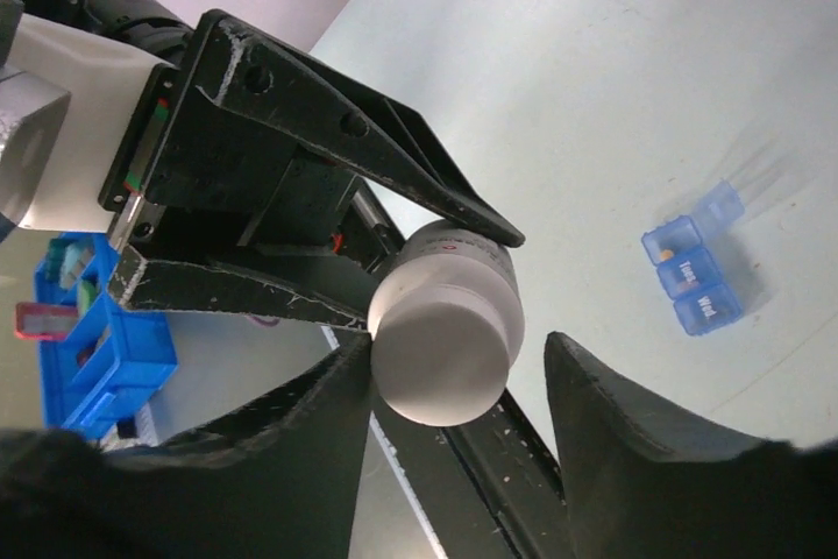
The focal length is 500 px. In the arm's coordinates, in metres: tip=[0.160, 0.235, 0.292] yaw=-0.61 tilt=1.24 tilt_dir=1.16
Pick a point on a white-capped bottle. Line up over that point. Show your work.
White-capped bottle: at (446, 311)
Spot straight below the gripper: (460, 339)
Gap right in the image ~ 0.008 m (measured parallel to the ground, though from here the point appears left of the landing spot)
Gap up in the image ~ 0.003 m
Image right, in the arm's axes = (cos(yaw), sin(yaw)) = (cos(-0.61), sin(-0.61)) = (0.820, -0.573)
Image up, in the arm's axes = (-sin(yaw), cos(yaw)) = (0.573, 0.820)
Move = gap right * image right + gap up * image up = 0.008 * (0.820, -0.573) + 0.003 * (0.573, 0.820) = (0.008, -0.002) m
Goal = tip + move = (0.160, 0.235) + (0.008, -0.002) = (0.168, 0.233) m
Length of the move = sqrt(0.008**2 + (-0.002)**2) = 0.008 m
Already lined up (within 0.02 m)? 0.008 < 0.02, so yes
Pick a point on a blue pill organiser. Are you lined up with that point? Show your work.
Blue pill organiser: at (689, 274)
Spot straight below the gripper: (460, 339)
Gap right in the image ~ 0.041 m
Gap up in the image ~ 0.084 m
Image right, in the arm's axes = (cos(yaw), sin(yaw)) = (cos(-0.61), sin(-0.61)) = (0.820, -0.573)
Image up, in the arm's axes = (-sin(yaw), cos(yaw)) = (0.573, 0.820)
Move = gap right * image right + gap up * image up = 0.041 * (0.820, -0.573) + 0.084 * (0.573, 0.820) = (0.082, 0.045) m
Goal = tip + move = (0.160, 0.235) + (0.082, 0.045) = (0.242, 0.280) m
Length of the move = sqrt(0.082**2 + 0.045**2) = 0.094 m
Lined up (within 0.02 m)? 0.094 >= 0.02, so no
